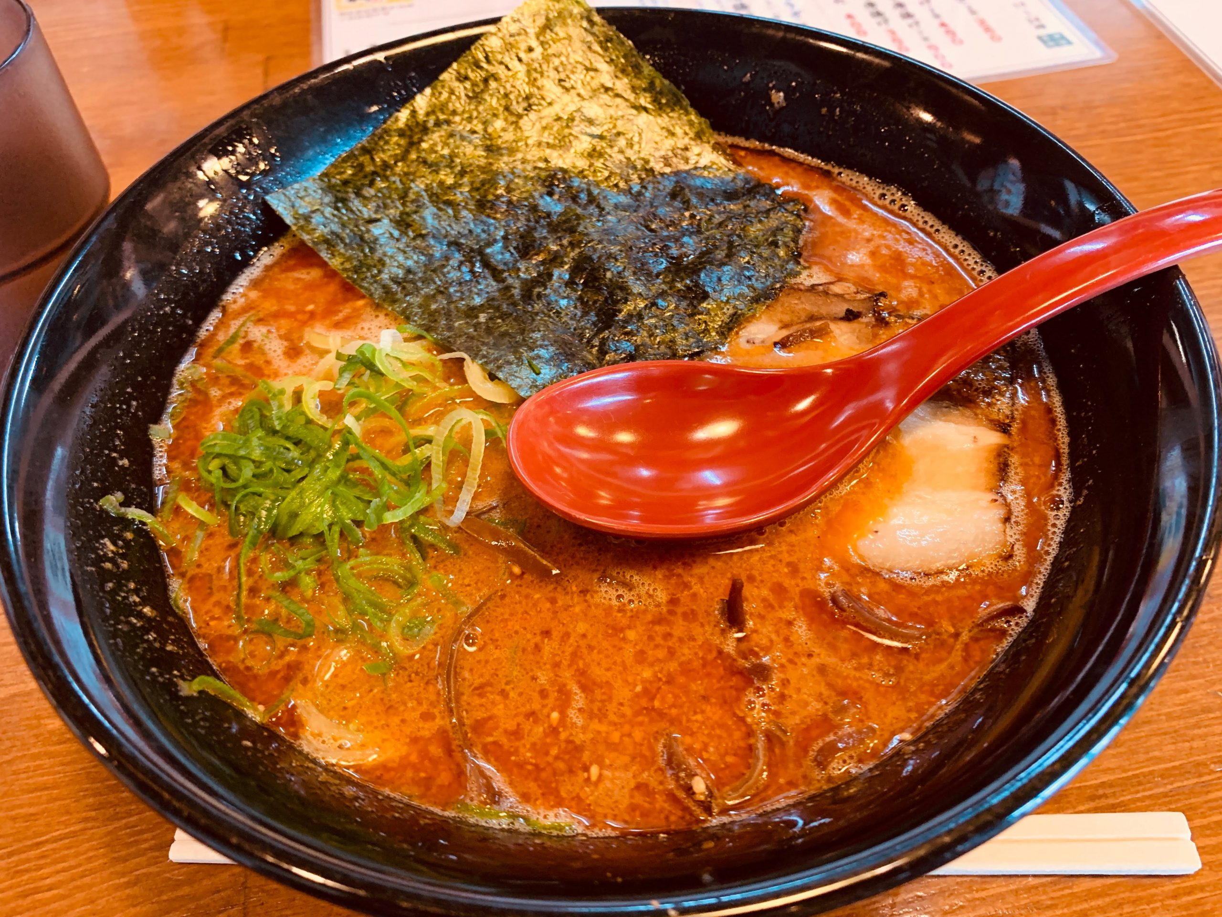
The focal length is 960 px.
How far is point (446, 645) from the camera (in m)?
0.194
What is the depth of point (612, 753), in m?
0.180
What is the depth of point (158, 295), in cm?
22.6
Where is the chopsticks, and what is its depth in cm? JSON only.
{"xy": [1020, 848], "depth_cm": 16.9}
